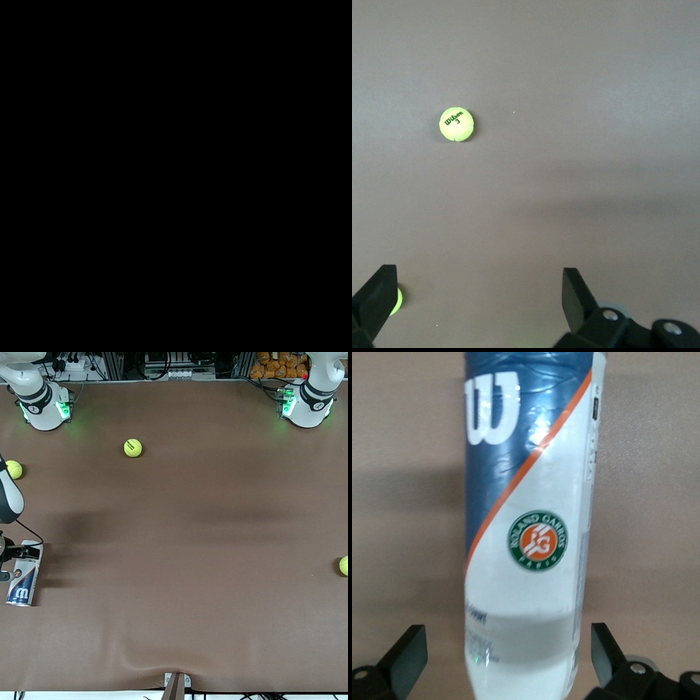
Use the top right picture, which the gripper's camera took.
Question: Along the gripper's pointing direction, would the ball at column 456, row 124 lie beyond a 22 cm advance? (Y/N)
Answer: Y

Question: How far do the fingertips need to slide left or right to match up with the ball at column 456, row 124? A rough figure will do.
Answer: 7 cm left

